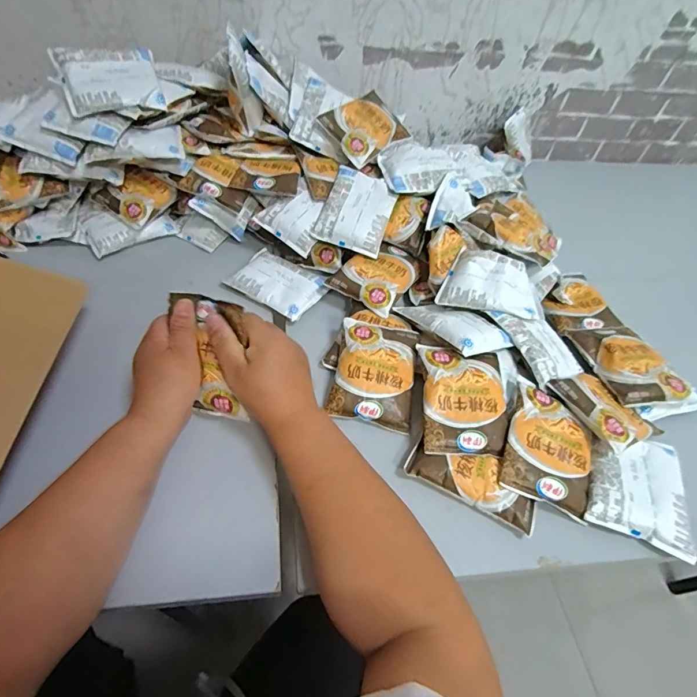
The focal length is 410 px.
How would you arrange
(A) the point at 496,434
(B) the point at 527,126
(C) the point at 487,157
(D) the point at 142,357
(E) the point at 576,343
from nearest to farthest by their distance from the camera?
(D) the point at 142,357 < (A) the point at 496,434 < (E) the point at 576,343 < (C) the point at 487,157 < (B) the point at 527,126

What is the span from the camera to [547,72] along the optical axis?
80.8 cm

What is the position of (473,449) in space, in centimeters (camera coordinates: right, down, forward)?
(12.6, 10.4, 42.2)

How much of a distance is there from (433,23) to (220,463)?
0.790 m

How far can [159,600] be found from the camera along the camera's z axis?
1.078 feet

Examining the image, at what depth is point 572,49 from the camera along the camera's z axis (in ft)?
2.574

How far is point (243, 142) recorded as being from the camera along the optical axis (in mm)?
625

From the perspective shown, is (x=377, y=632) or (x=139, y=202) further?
(x=139, y=202)

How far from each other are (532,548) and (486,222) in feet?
1.291

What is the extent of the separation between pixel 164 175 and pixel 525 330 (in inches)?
21.87

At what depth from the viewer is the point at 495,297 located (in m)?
0.512

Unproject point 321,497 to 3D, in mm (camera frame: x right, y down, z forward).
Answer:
(-23, 123, 329)

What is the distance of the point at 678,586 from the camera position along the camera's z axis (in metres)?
1.054

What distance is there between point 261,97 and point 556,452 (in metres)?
0.591

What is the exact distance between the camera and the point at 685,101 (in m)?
0.891

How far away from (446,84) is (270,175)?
0.432 m

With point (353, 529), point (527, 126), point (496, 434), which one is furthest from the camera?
point (527, 126)

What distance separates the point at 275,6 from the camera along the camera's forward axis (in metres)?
0.669

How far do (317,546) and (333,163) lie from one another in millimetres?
527

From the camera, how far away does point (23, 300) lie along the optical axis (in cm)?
40.0

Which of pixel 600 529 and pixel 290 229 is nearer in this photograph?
pixel 600 529

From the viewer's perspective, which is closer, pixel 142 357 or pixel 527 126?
pixel 142 357

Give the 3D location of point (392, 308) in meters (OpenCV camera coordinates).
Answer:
(0.057, -0.052, 0.541)
